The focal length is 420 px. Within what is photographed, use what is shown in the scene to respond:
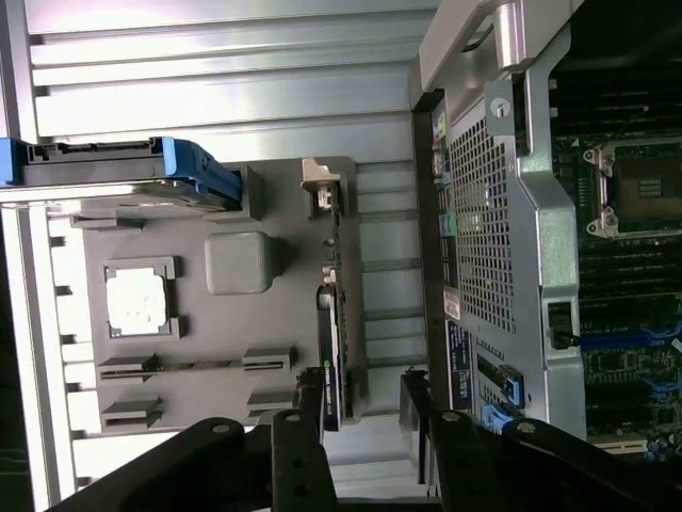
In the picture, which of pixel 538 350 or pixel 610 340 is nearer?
pixel 538 350

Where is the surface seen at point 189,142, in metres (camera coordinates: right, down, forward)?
(-0.065, -0.051, 0.179)

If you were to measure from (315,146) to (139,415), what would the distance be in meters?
0.246

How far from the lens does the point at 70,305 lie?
1.112ft

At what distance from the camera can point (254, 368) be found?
311 millimetres

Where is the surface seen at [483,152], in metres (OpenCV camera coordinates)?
(0.077, -0.059, 0.224)

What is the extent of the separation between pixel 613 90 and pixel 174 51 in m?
0.341

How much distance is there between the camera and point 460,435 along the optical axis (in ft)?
0.310

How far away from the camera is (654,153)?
0.319m

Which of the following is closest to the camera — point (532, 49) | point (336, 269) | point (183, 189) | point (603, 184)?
point (532, 49)

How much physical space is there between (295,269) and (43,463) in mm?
266

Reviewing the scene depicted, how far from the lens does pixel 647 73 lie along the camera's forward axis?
0.316 meters

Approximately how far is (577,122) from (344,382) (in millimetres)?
260

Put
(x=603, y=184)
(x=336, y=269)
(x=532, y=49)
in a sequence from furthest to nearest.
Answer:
(x=603, y=184)
(x=336, y=269)
(x=532, y=49)

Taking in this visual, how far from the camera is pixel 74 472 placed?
34.5cm

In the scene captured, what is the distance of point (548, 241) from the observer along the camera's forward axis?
17.1 cm

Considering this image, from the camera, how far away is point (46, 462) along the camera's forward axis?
345mm

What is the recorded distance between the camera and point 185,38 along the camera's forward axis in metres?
0.328

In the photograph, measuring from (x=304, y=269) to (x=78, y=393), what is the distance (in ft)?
0.705

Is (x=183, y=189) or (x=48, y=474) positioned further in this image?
(x=48, y=474)

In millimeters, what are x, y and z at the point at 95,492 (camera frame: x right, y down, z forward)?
(-44, 41, 74)

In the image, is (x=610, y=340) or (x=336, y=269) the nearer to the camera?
(x=336, y=269)

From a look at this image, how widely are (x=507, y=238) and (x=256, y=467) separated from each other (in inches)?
6.16
